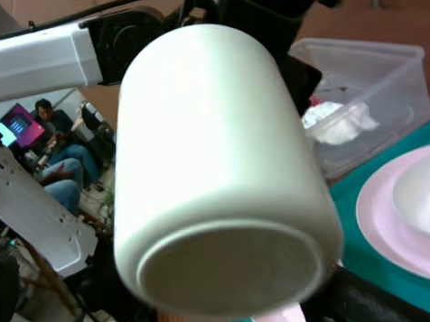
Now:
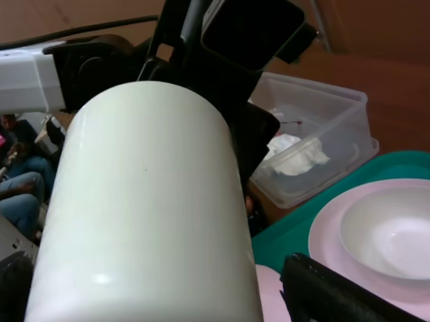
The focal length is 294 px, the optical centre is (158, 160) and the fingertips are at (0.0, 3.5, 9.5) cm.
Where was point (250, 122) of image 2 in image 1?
[289, 76]
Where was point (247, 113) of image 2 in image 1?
[287, 63]
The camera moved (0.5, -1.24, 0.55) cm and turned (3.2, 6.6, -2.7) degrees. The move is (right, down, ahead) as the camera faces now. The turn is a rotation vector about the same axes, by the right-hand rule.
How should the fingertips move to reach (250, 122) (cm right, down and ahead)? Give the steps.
Same point in image 1: (289, 76)
Lens distortion: small
Without the rotation = (289, 76) rotated by (-3.2, -6.6, 2.7) degrees = (252, 102)
Parallax in y = 102 − 122 = -20 px
Pixels from centre = 102 − 160 = -58 px
Depth = (focal length × move down − pixels from centre × move ahead) / parallax = (294 × (-1.24) − (-58) × 0.55) / (-20) = (-364.56 − (-31.9)) / (-20) = -332.66 / (-20) = 16.6 cm
Right of the camera = (x − centre x) × depth / focal length = (250 − 158) × 16.6 / 294 = 5.2 cm
Down from the camera = (y − centre y) × depth / focal length = (122 − 160) × 16.6 / 294 = -2.1 cm
From the fingertips = (right, down, depth) − fingertips = (5.2, -2.1, 16.6) − (0.0, 3.5, 9.5) = (5.2, -5.6, 7.1) cm
If I closed now, would that point be between the fingertips? no
